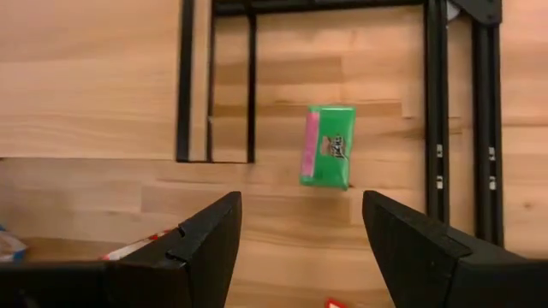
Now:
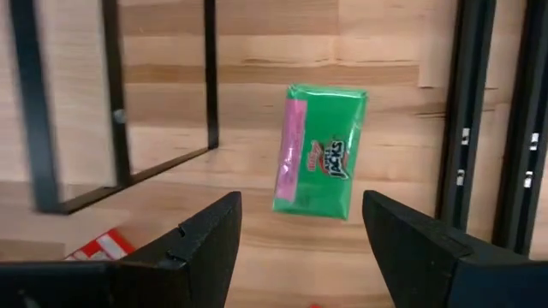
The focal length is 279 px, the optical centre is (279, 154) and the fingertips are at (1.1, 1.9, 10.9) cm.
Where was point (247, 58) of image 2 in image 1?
[276, 100]
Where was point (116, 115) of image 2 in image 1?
[209, 119]
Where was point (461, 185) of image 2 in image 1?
[441, 188]
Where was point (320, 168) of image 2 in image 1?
[329, 153]
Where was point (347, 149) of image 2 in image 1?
[345, 141]
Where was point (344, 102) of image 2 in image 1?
[343, 112]
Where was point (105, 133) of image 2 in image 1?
[203, 128]
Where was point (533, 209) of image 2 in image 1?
[500, 209]
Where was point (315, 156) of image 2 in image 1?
[325, 145]
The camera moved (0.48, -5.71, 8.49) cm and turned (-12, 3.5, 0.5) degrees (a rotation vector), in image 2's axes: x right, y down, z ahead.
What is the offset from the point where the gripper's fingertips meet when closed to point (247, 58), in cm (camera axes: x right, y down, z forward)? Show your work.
Match in image 1: (276, 100)
Lens distortion: small
Corrected for the turn = (276, 100) rotated by (12, -3.5, -0.5) degrees = (257, 36)
Shift in y = 36 - 58 = -22 px
Pixels from centre = 36 - 154 = -118 px
Depth = (focal length * move down - pixels from centre * move ahead) / shift = (279 * (-5.71) - (-118) * 8.49) / (-22) = (-1593.09 - (-1001.82)) / (-22) = -591.27 / (-22) = 26.9 cm
Right of the camera = (x - centre x) * depth / focal length = (247 - 279) * 26.9 / 279 = -3.1 cm
Down from the camera = (y - centre y) * depth / focal length = (58 - 154) * 26.9 / 279 = -9.3 cm
Offset = (right, down, depth) - fingertips = (-3.1, -9.3, 26.9) - (1.1, 1.9, 10.9) = (-4.2, -11.2, 16.0) cm
Between the fingers? no
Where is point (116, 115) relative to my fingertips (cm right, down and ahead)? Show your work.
Match in image 1: (209, 119)
Lens distortion: small
Corrected for the turn = (209, 119) rotated by (12, -3.5, -0.5) degrees = (186, 57)
Shift in x = 186 - 116 = 70 px
Pixels from centre = 186 - 279 = -93 px
Depth = (focal length * move right - pixels from centre * move ahead) / shift = (279 * 0.48 - (-93) * 8.49) / 70 = (133.92 - (-789.57)) / 70 = 923.49 / 70 = 13.2 cm
Right of the camera = (x - centre x) * depth / focal length = (116 - 279) * 13.2 / 279 = -7.7 cm
Down from the camera = (y - centre y) * depth / focal length = (115 - 154) * 13.2 / 279 = -1.8 cm
Offset = (right, down, depth) - fingertips = (-7.7, -1.8, 13.2) - (1.1, 1.9, 10.9) = (-8.8, -3.7, 2.3) cm
Between the fingers? no
